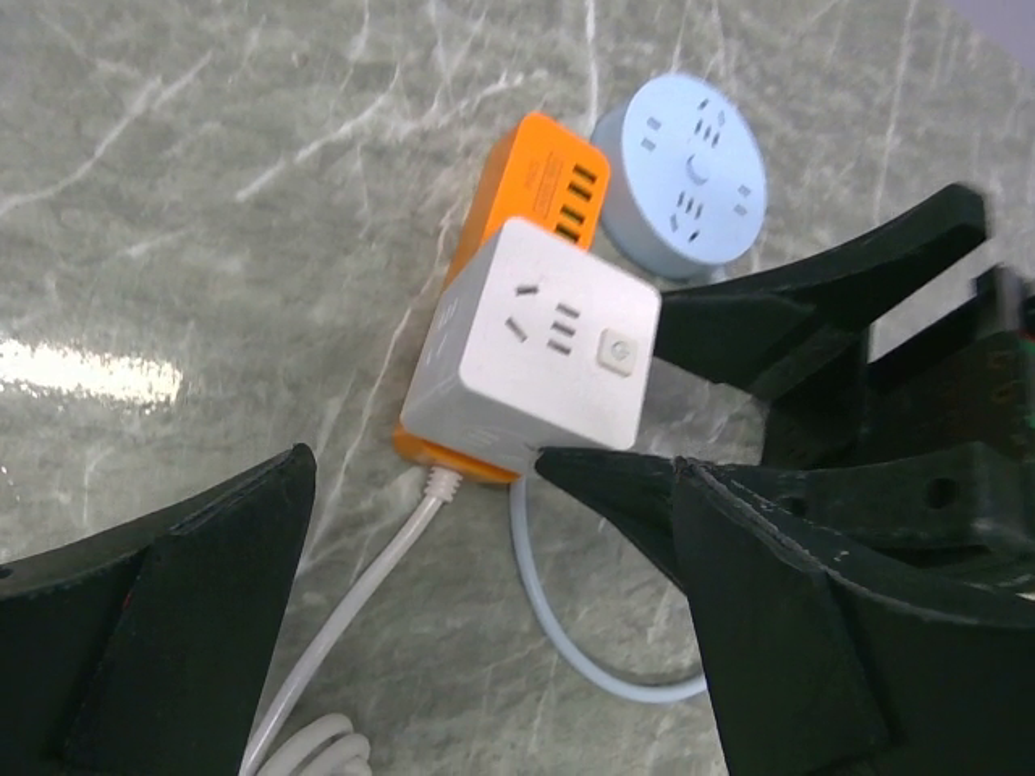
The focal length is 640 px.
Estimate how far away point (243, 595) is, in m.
0.112
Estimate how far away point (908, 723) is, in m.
0.062
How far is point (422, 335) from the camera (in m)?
0.272
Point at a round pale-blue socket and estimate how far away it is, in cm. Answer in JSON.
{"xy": [680, 168], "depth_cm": 31.7}
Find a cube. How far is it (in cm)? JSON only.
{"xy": [542, 340], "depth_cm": 18.5}
